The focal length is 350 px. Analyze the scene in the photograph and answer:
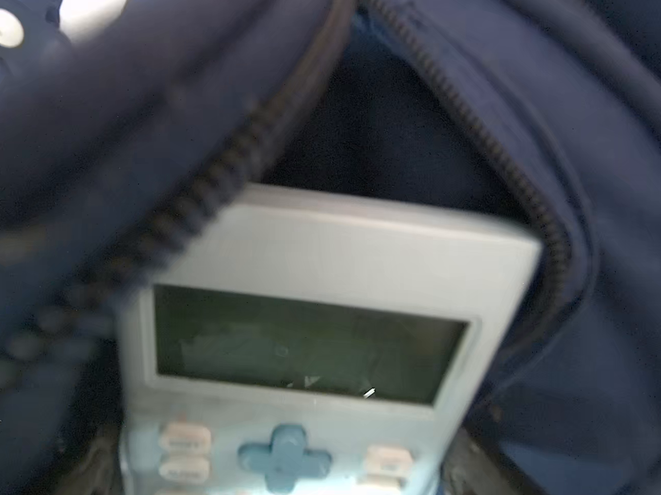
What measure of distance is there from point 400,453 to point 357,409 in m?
0.018

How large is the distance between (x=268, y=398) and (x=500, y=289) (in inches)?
2.16

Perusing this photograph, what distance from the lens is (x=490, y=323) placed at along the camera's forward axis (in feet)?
0.261

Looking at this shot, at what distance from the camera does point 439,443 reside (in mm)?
92

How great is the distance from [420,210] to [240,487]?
82 millimetres

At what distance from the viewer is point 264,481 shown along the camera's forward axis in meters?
0.092

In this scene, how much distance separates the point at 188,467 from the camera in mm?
88

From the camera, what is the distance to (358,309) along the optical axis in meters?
0.075

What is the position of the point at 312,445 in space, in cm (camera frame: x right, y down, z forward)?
(-0.5, 4.6, 8.8)

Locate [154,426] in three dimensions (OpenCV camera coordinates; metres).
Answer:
(-0.043, 0.041, 0.081)

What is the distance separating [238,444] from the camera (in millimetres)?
86

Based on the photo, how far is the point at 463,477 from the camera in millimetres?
90

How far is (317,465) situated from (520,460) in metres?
0.058

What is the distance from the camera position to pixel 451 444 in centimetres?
9.3

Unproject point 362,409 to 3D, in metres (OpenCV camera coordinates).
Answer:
(0.007, 0.035, 0.085)

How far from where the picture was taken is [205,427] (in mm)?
83
